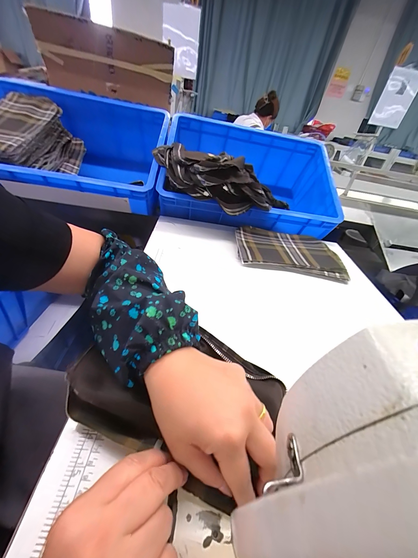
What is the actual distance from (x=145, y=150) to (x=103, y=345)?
763 mm

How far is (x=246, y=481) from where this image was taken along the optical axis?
174mm

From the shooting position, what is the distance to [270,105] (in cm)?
174.0

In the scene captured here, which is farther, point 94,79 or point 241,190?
point 94,79

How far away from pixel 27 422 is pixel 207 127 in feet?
2.78

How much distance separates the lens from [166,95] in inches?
32.49

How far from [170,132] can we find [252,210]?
368 mm

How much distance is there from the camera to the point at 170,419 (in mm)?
180

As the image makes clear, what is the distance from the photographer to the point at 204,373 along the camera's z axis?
0.668 feet

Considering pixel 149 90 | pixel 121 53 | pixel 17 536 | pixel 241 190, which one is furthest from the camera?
pixel 149 90

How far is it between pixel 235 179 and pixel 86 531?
55.4 cm

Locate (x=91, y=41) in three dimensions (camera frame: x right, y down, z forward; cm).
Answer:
(-34.8, -70.2, 65.2)

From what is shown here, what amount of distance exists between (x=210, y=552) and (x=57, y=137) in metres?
0.92

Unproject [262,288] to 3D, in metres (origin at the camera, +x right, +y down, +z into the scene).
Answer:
(0.128, 0.023, 0.530)

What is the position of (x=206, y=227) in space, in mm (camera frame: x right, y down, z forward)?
(-8, -145, 622)

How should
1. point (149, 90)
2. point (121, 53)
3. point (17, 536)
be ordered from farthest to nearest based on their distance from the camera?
point (149, 90) → point (121, 53) → point (17, 536)

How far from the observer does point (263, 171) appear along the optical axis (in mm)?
886

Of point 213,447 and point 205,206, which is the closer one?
point 213,447

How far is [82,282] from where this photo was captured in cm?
30.1

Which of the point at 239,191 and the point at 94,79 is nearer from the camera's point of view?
the point at 239,191

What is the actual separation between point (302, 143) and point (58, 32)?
0.79 m

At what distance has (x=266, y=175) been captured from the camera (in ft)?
2.94

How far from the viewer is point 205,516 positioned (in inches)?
7.41
